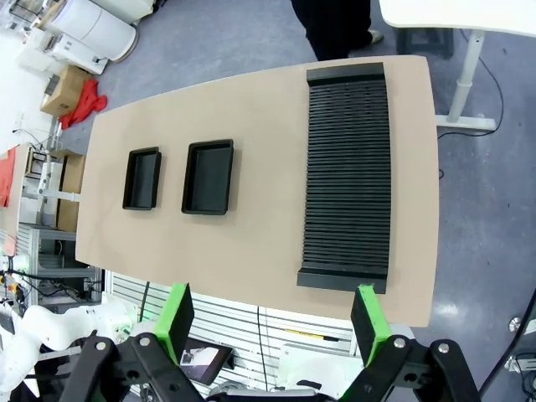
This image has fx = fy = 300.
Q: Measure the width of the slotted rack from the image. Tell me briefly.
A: roughly 17.9 centimetres
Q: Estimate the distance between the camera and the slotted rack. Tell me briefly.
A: Roughly 60.1 centimetres.
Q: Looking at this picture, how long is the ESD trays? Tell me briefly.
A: Roughly 18.9 centimetres.
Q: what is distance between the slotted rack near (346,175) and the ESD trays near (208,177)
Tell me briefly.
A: Somewhere around 36.0 centimetres.
